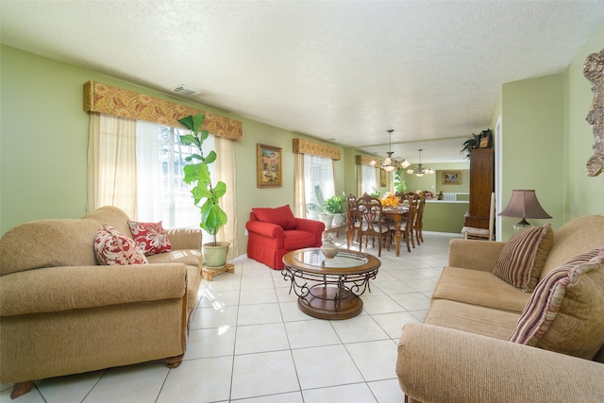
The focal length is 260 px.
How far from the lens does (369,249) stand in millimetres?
5109

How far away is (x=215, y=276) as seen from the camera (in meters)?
3.51

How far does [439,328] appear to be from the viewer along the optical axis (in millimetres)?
899

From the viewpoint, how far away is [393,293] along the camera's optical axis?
115 inches

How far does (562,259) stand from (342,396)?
5.03ft

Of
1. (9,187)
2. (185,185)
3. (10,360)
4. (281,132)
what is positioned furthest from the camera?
(281,132)

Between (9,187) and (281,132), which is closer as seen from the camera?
(9,187)

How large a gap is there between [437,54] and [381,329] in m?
2.51

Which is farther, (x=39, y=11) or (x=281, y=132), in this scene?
(x=281, y=132)

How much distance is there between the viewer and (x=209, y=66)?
2.59 m

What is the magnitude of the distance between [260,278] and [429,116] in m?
3.83

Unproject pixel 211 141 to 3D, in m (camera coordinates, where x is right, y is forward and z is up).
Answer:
(-1.38, 3.95, 0.92)

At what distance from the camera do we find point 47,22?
1918mm

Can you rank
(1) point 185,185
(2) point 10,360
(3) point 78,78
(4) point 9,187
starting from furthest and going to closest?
(1) point 185,185
(3) point 78,78
(4) point 9,187
(2) point 10,360

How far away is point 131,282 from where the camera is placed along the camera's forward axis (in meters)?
1.51

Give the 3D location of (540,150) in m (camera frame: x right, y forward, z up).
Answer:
(2.66, 2.89, 0.57)

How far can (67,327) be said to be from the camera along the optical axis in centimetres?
147

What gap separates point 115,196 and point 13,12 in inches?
63.4

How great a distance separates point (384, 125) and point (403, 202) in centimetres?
283

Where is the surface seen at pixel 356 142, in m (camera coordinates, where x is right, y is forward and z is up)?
(1.43, 6.84, 1.57)

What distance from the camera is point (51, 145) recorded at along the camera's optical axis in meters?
2.41

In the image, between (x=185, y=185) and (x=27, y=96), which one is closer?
(x=27, y=96)

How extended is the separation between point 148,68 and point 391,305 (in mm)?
3445
